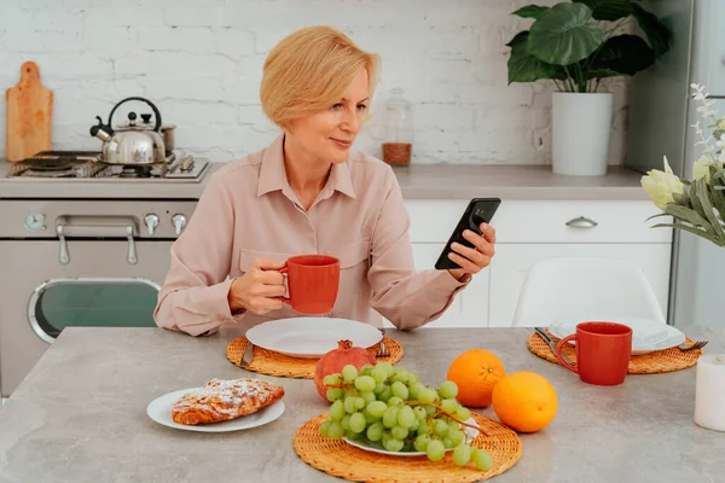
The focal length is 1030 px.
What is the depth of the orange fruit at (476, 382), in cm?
158.6
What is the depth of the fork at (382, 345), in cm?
186.0
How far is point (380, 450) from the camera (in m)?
1.379
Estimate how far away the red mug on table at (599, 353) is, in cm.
170.4
